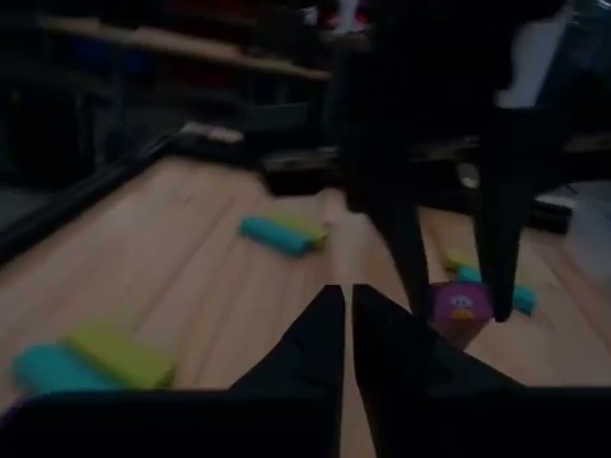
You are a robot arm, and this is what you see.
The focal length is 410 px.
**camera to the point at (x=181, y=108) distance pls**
Roughly 355.2 cm from the viewpoint.

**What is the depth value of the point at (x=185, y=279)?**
The camera is 35.8 cm from the point at (x=185, y=279).

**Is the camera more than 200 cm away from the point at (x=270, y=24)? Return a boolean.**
true

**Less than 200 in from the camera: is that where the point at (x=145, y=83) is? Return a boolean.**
true

